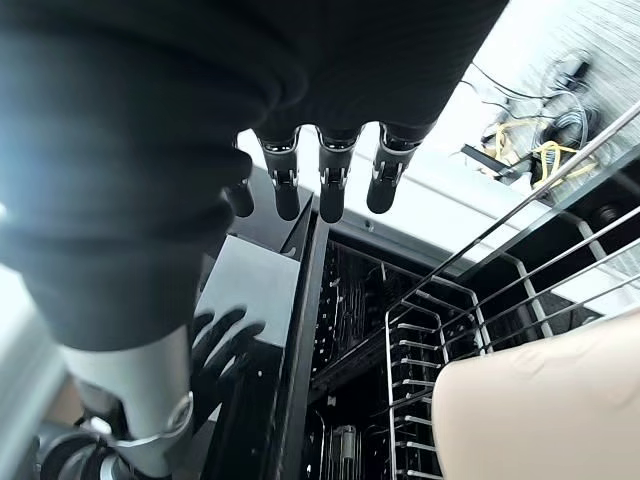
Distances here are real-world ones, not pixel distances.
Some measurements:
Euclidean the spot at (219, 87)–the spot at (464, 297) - 326mm
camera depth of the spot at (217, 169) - 63mm
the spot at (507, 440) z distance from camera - 137mm
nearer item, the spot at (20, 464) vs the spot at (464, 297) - the spot at (20, 464)
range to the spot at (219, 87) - 53mm
